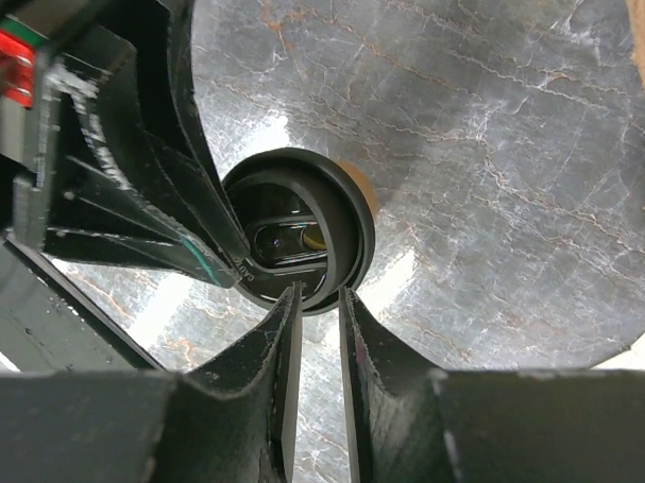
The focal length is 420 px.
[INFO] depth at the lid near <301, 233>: 20.0 centimetres
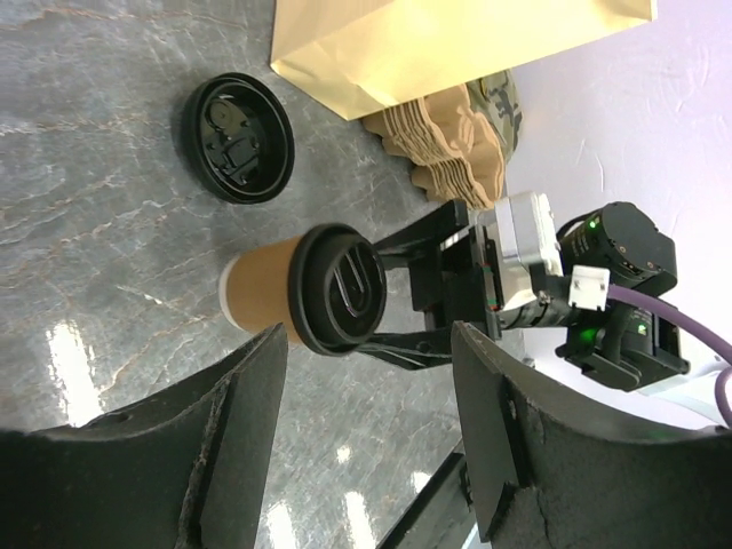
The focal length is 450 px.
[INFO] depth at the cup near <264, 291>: 28.6 centimetres
